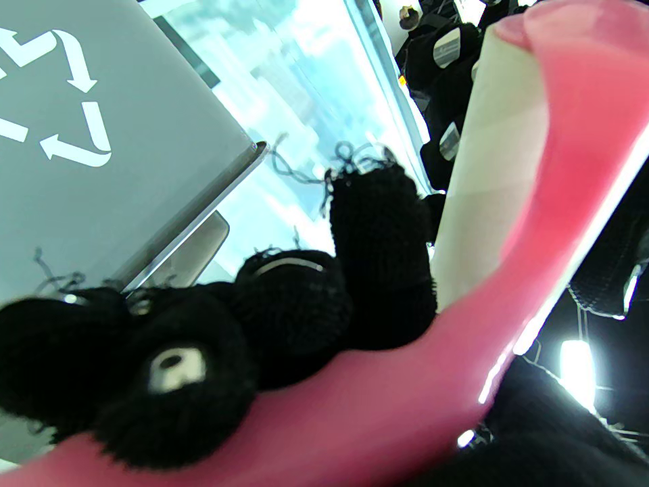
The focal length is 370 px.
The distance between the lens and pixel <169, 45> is 257 millimeters.
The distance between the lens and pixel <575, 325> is 2574 millimeters.
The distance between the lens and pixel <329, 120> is 864 millimeters.
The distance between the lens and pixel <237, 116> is 644 millimeters.
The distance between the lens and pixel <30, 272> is 199 millimeters.
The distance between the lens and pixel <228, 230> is 567 millimeters.
